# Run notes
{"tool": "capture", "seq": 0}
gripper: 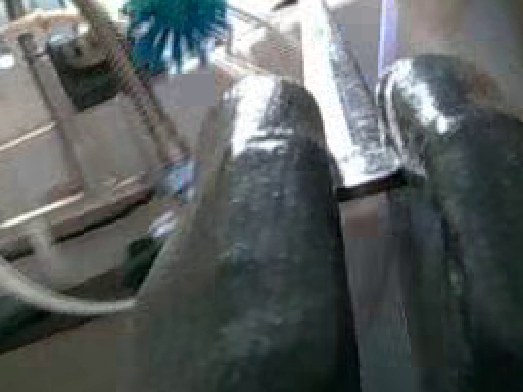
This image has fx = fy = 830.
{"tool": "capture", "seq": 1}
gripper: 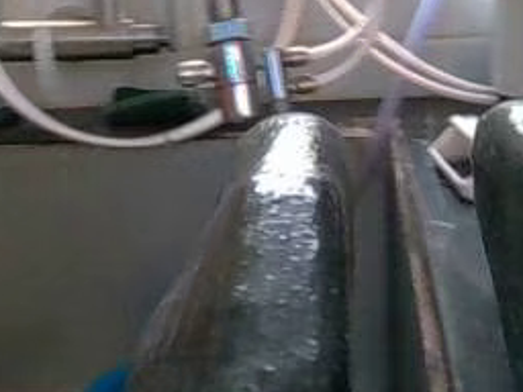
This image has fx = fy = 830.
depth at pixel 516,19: 45.0 cm
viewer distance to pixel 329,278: 6.4 cm
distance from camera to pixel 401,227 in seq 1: 40.7 cm
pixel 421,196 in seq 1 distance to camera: 42.3 cm
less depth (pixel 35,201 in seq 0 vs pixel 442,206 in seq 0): Pixel 442,206 in seq 0
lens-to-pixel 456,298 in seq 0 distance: 6.2 cm
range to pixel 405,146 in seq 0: 8.7 cm
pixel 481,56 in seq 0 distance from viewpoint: 43.0 cm
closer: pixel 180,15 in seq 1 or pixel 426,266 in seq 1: Pixel 426,266 in seq 1
